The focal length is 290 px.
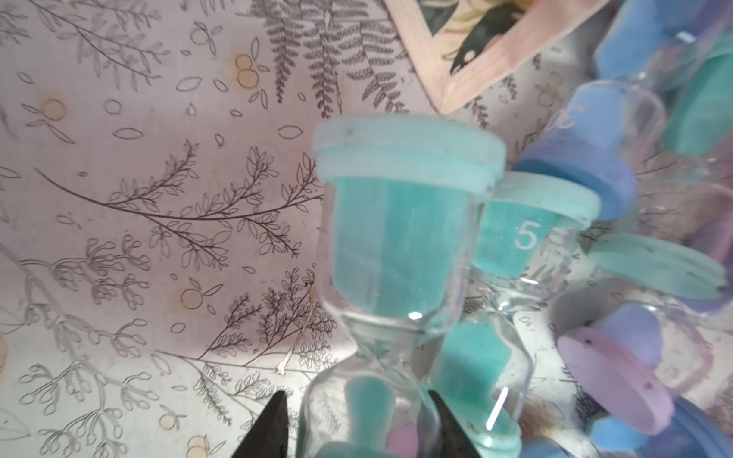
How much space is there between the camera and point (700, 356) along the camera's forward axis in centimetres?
12.6

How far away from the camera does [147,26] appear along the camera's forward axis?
118 millimetres

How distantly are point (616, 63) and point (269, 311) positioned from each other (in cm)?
18.4

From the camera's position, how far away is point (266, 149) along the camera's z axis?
12.6 cm

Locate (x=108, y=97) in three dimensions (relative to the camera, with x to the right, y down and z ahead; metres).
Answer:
(-0.106, -0.051, 0.117)

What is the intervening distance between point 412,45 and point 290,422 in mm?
169

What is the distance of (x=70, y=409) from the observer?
4.73 inches

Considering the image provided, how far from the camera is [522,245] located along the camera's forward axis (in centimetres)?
11.2

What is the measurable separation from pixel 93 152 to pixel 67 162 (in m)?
0.011

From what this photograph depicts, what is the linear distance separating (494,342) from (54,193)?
0.619ft

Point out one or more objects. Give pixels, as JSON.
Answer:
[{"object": "teal hourglass", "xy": [402, 238]}]

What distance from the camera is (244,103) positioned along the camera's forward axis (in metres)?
0.124

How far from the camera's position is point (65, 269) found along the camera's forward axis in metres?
0.117

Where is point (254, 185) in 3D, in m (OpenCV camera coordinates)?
(-0.049, -0.018, 0.126)

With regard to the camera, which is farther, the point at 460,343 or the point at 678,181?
the point at 678,181

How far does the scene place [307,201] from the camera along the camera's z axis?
0.425ft

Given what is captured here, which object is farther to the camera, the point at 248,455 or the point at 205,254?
the point at 205,254
